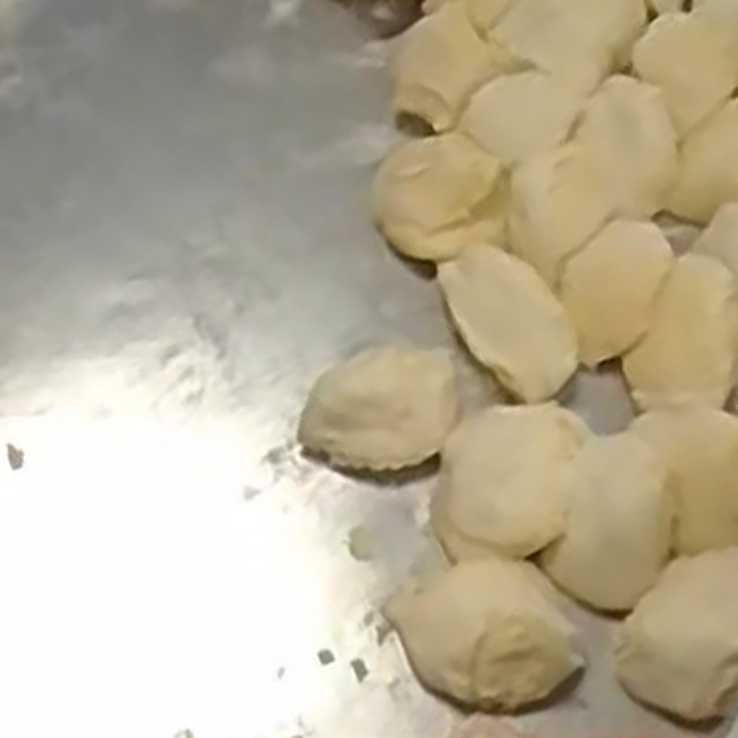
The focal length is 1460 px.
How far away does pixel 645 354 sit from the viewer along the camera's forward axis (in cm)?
47.2

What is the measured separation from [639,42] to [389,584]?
0.681ft

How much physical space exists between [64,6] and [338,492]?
0.224 metres

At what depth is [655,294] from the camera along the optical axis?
0.467 meters

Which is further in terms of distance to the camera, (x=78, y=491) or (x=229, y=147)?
(x=229, y=147)

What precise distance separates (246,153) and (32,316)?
9.9cm

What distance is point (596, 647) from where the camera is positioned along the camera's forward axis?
0.427 m

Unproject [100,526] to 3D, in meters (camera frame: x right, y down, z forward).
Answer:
(-0.084, 0.049, 0.462)

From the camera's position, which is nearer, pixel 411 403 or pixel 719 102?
pixel 411 403

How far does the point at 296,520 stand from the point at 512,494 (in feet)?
0.230

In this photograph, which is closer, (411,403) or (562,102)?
(411,403)

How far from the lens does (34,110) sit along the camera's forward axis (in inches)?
20.94

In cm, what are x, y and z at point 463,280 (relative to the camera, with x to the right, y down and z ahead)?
(3.1, -2.9, 47.4)

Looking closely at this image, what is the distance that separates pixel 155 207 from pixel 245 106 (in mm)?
56

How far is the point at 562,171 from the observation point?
19.36 inches

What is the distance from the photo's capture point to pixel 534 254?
0.493 metres

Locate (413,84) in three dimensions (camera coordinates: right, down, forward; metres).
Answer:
(0.016, -0.100, 0.506)

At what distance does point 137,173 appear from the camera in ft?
1.692

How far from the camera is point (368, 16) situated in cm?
54.8

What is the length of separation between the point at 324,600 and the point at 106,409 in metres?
0.097

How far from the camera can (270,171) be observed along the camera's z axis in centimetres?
52.2
